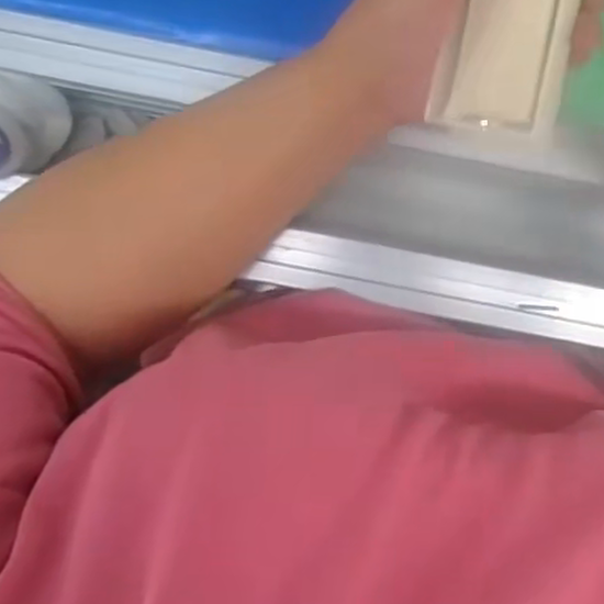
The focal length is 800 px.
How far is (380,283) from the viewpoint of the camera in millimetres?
388

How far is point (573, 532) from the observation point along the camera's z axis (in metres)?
0.250

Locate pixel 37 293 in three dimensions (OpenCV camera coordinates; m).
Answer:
(-0.097, -0.005, 0.309)

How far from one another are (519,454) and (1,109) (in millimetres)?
290

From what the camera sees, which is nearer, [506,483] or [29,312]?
[506,483]

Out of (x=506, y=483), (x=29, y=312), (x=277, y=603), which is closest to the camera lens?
(x=277, y=603)

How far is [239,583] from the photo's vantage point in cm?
21.5

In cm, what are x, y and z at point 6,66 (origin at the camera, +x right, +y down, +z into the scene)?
(-14.3, -11.6, 38.9)

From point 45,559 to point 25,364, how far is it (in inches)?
3.52

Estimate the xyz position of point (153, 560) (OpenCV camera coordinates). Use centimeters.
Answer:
(-3.6, 6.2, 21.3)

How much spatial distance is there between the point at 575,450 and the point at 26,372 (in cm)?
19.0

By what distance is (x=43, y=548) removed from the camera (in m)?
0.221

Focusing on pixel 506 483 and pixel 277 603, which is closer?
pixel 277 603

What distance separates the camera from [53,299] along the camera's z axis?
1.024 ft

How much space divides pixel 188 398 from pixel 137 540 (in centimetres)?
5.6

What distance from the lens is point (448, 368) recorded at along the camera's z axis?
1.063 ft

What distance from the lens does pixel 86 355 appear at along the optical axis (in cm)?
34.4

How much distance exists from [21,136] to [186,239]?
0.112 m

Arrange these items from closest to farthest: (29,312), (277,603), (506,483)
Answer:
(277,603)
(506,483)
(29,312)

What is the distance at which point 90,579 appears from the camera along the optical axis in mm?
209

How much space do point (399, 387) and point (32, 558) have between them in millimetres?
132

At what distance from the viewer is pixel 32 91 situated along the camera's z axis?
1.302 ft
